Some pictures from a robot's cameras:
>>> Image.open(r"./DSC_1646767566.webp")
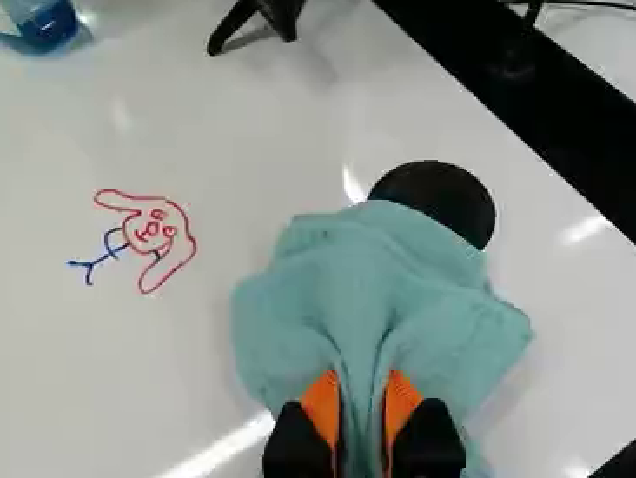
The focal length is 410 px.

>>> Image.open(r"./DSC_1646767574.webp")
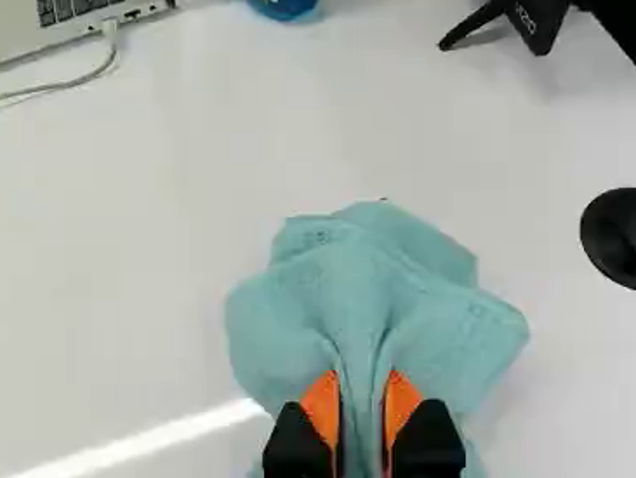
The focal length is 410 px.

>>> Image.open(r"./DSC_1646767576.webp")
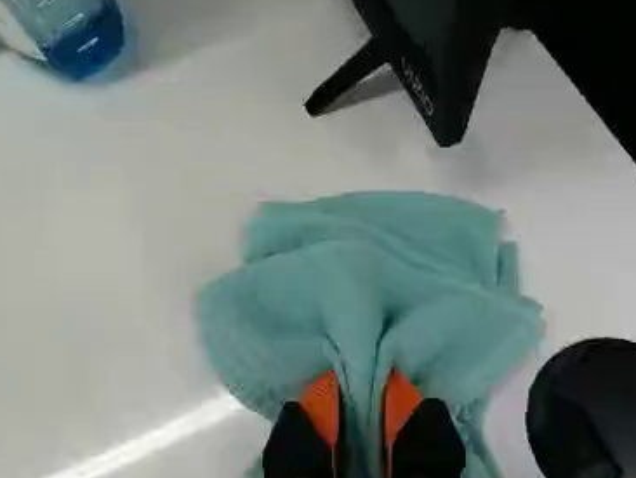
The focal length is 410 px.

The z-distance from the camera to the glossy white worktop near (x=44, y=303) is 24.1 centimetres.
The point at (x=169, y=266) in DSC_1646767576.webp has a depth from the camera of 24.2 centimetres.
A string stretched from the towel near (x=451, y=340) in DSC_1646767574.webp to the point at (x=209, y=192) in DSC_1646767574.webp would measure 24.8 centimetres.
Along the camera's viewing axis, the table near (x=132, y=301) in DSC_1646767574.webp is 31.6 centimetres out.
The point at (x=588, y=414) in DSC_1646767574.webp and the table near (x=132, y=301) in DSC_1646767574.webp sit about 32.5 centimetres from each other.
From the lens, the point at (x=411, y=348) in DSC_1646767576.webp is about 17.2 centimetres away.
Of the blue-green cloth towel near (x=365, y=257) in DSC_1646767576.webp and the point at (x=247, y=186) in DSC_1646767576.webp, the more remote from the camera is the point at (x=247, y=186) in DSC_1646767576.webp.
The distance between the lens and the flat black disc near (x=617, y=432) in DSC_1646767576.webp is 17.4 centimetres.
